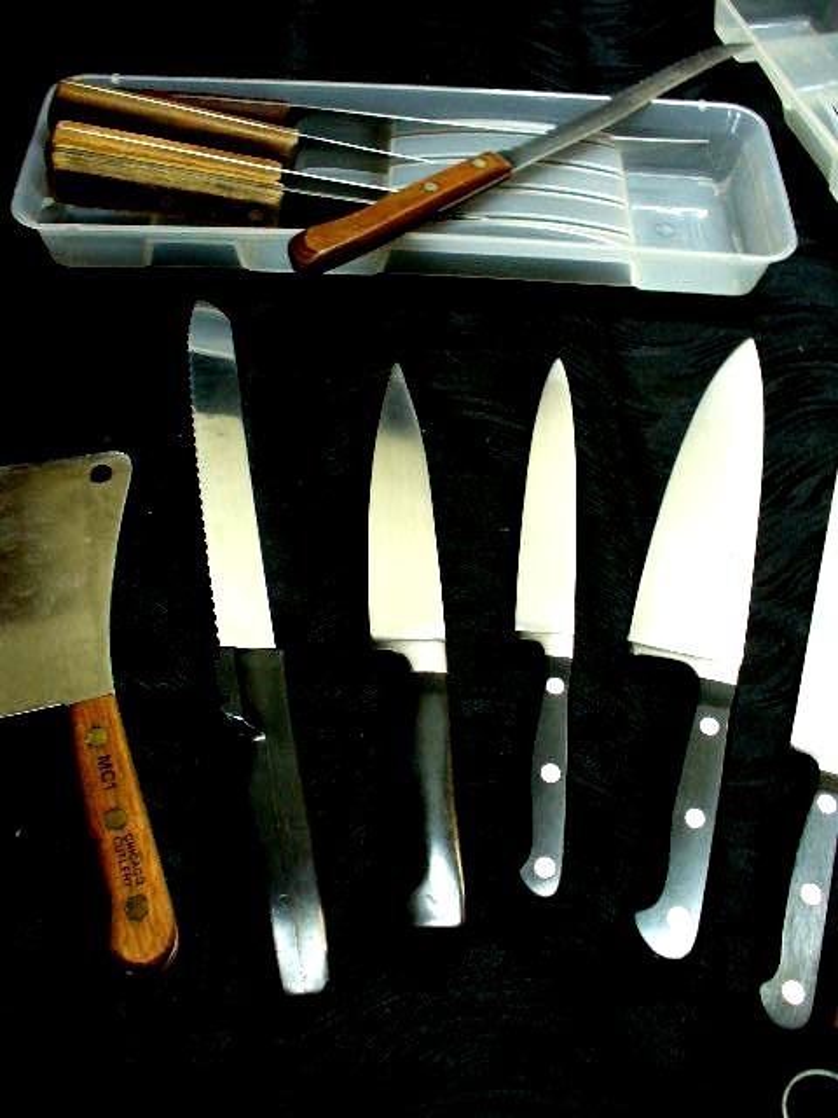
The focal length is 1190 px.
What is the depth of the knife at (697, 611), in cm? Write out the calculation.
Opposite edges: (744, 342), (658, 958)
Physical size across the line of sight ≈ 26.7 cm
Size in pixels = √((744 − 658)² + (958 − 342)²) = 622 px
Depth = focal length × physical size ÷ size in pixels = 1190 × 26.7 ÷ 622 = 51.1 cm
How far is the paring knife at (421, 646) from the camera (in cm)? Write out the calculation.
Opposite edges: (390, 378), (429, 928)
Physical size across the line of sight ≈ 23.3 cm
Size in pixels = √((429 − 390)² + (928 − 378)²) = 551 px
Depth = focal length × physical size ÷ size in pixels = 1190 × 23.3 ÷ 551 = 50.3 cm
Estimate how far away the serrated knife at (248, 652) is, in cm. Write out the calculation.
Opposite edges: (196, 303), (300, 993)
Physical size across the line of sight ≈ 29.4 cm
Size in pixels = √((300 − 196)² + (993 − 303)²) = 698 px
Depth = focal length × physical size ÷ size in pixels = 1190 × 29.4 ÷ 698 = 50.1 cm
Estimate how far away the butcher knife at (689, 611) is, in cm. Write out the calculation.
Opposite edges: (744, 342), (658, 958)
Physical size across the line of sight ≈ 26.7 cm
Size in pixels = √((744 − 658)² + (958 − 342)²) = 622 px
Depth = focal length × physical size ÷ size in pixels = 1190 × 26.7 ÷ 622 = 51.1 cm
